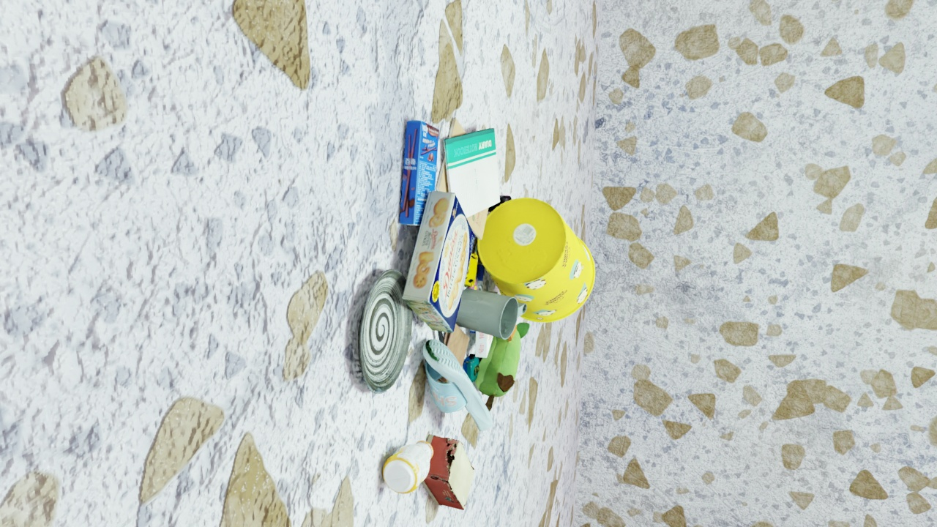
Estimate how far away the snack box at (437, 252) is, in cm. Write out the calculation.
Opposite edges: (454, 194), (422, 321)
Real span ≈ 21.2 cm
Apparent span = sqrt((454 - 422)^2 + (321 - 194)^2) = 131 px
Focal length ≈ 670 px
Distance from the camera = focal length * real span / apparent span = 670 * 21.2 / 131 = 108.4 cm
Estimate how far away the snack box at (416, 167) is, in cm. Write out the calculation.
Opposite edges: (422, 121), (415, 225)
Real span ≈ 16.2 cm
Apparent span = sqrt((422 - 415)^2 + (225 - 121)^2) = 104 px
Distance from the camera = focal length * real span / apparent span = 670 * 16.2 / 104 = 104.4 cm
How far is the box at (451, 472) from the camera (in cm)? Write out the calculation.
Opposite edges: (448, 438), (448, 506)
Real span ≈ 12.8 cm
Apparent span = 506 - 438 = 68 px
Distance from the camera = focal length * real span / apparent span = 670 * 12.8 / 68 = 126.1 cm
